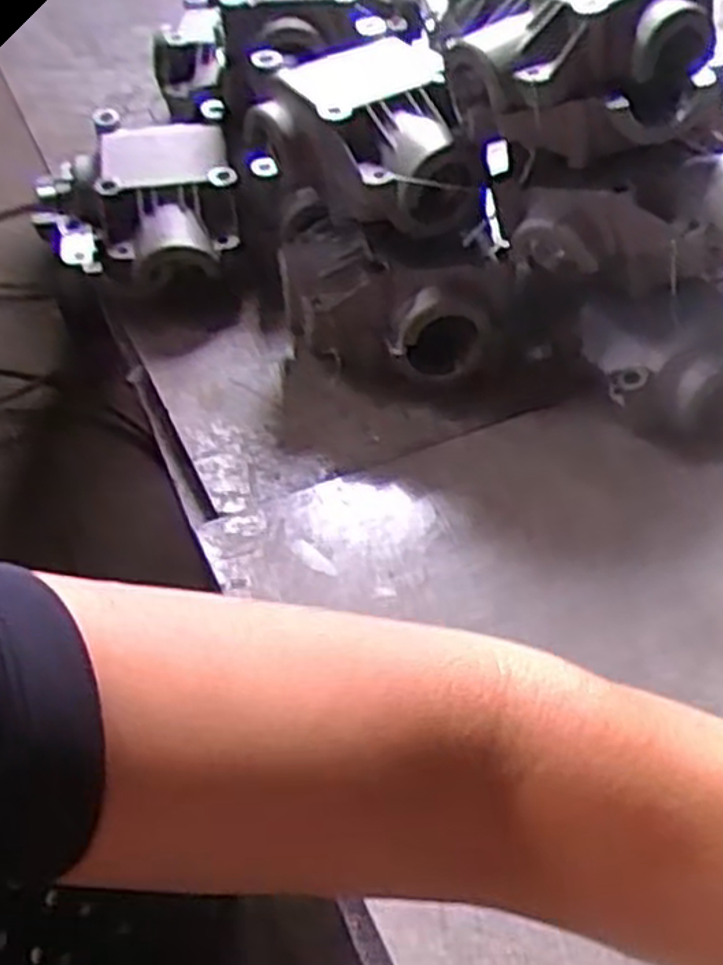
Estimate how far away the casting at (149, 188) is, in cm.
70.6
